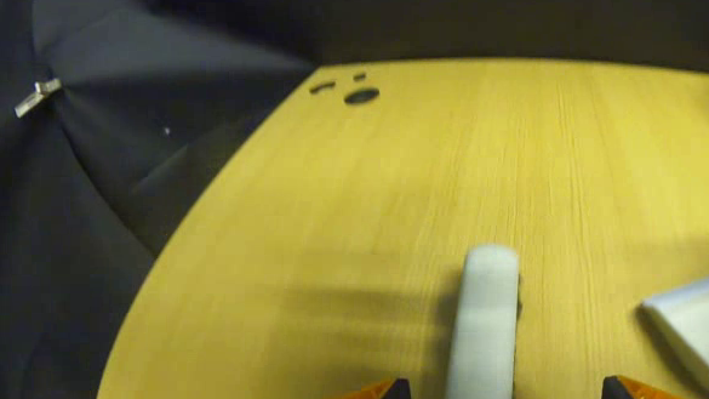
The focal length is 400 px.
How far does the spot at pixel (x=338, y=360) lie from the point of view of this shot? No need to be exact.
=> Approximately 26 cm.
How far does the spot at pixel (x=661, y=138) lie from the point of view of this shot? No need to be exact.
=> Approximately 32 cm.
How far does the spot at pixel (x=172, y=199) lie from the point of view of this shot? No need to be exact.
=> Approximately 65 cm.
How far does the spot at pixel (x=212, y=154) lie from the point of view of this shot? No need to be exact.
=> Approximately 67 cm.
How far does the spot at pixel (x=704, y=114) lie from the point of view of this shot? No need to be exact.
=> Approximately 33 cm.
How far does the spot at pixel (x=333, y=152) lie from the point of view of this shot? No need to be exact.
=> Approximately 46 cm.
